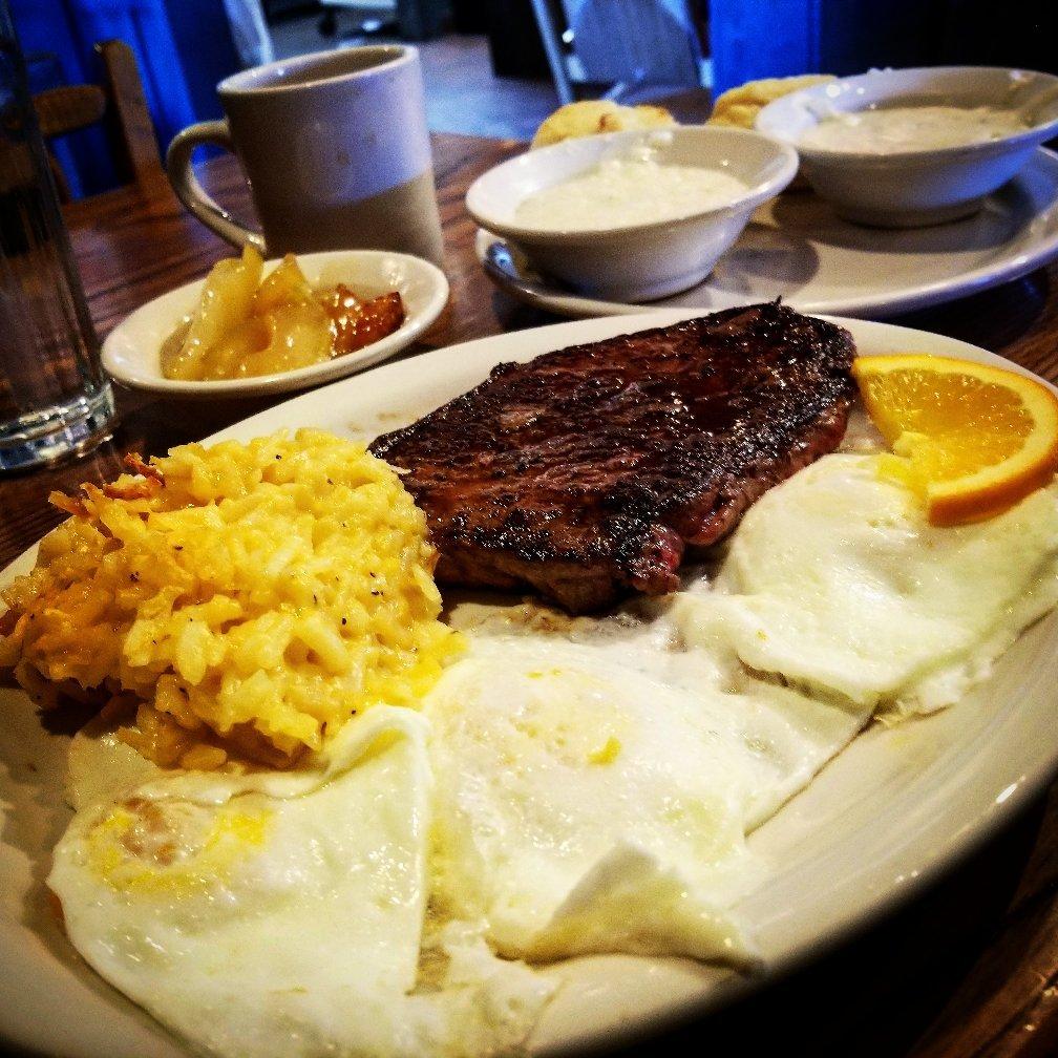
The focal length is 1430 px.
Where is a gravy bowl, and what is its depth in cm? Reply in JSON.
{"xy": [648, 240], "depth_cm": 52.1}
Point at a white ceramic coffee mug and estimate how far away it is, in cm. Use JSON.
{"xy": [322, 153], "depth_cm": 54.9}
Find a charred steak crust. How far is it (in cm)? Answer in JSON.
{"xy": [621, 451], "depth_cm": 42.3}
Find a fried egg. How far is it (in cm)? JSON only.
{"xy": [610, 790], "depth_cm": 34.4}
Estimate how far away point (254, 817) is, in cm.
34.8
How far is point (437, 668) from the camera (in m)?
0.38
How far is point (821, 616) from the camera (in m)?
0.38
